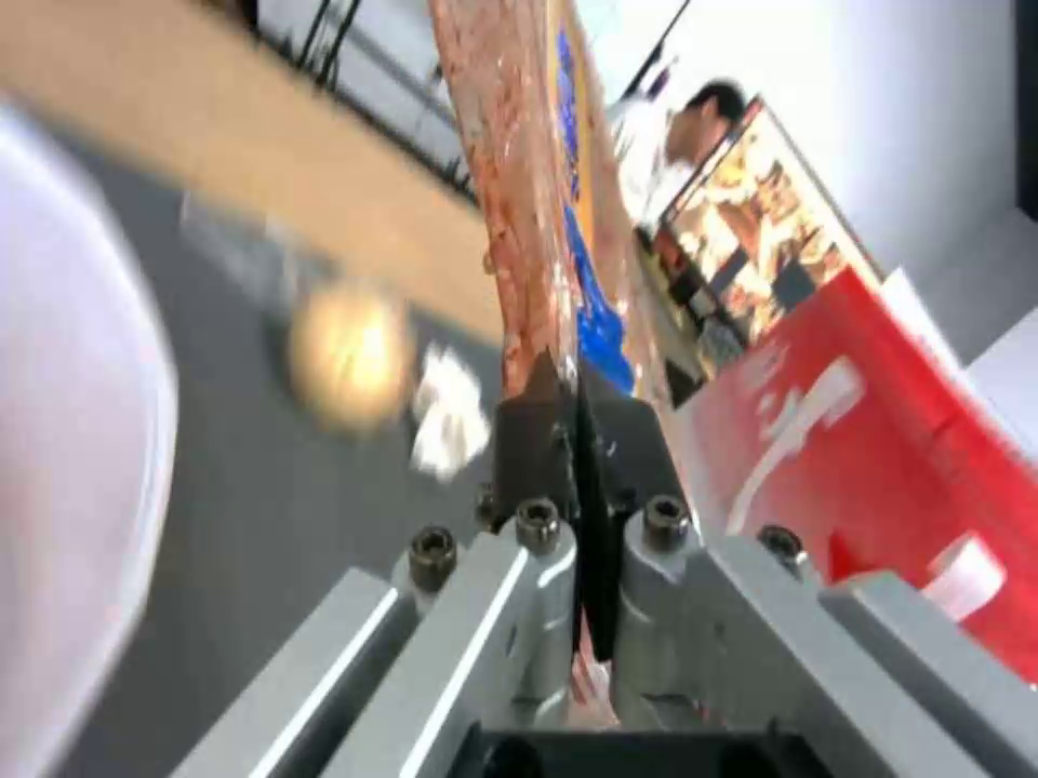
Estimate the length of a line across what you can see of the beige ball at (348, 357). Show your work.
True span: about 7.8 cm
Opposite edges: (289, 350), (410, 365)
Span in the image = sqrt((410 - 289)^2 + (365 - 350)^2) = 122 px
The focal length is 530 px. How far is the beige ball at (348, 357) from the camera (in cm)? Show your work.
Depth = focal length * true span / span in the image = 530 * 7.8 / 122 = 33.9 cm
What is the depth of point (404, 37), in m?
2.69
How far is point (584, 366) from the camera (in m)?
0.14
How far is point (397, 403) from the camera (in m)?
0.35
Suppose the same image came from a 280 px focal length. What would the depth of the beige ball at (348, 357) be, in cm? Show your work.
Depth = focal length * true span / span in the image = 280 * 7.8 / 122 = 17.9 cm
